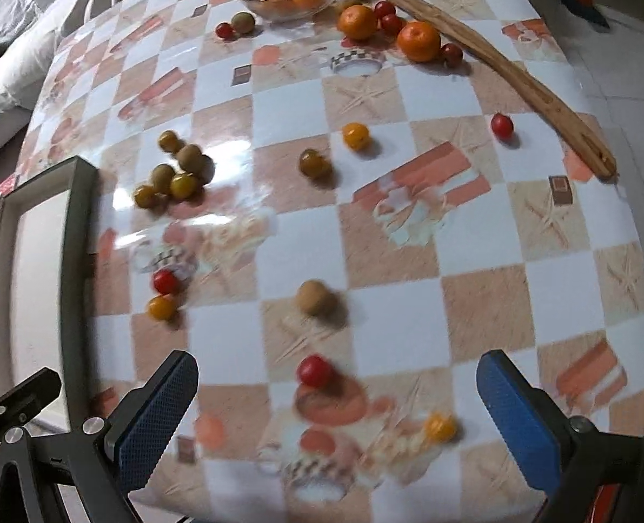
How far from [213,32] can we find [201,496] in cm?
48.2

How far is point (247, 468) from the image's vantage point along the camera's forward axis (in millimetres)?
219

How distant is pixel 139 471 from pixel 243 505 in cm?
20.0

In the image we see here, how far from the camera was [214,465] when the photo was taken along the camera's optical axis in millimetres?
224

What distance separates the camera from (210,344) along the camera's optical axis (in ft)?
0.808

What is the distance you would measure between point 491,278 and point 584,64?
1.228 meters

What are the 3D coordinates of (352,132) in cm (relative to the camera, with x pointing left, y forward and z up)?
(-2.3, 23.7, 9.7)

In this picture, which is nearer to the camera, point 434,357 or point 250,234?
point 434,357

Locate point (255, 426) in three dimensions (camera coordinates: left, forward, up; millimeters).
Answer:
(51, 227, -124)

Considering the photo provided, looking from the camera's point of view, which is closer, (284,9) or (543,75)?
(543,75)

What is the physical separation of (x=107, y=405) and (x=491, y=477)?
13.49 inches

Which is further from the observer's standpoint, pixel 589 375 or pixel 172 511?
pixel 172 511

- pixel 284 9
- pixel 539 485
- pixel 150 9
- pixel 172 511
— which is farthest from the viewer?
pixel 150 9

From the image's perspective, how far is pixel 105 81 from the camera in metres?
0.342

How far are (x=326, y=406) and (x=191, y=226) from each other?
18.0 centimetres

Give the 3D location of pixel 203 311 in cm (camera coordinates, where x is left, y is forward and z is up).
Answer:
(9.5, 25.2, -4.0)

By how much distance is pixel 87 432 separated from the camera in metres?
0.064

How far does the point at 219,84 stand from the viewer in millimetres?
292

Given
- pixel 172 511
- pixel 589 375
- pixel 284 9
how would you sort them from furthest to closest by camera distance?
pixel 284 9
pixel 172 511
pixel 589 375

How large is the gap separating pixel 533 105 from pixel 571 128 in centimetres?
4.1

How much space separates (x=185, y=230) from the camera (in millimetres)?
268

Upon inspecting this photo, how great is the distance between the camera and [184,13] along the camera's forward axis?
337 millimetres

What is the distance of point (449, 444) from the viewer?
0.196 m
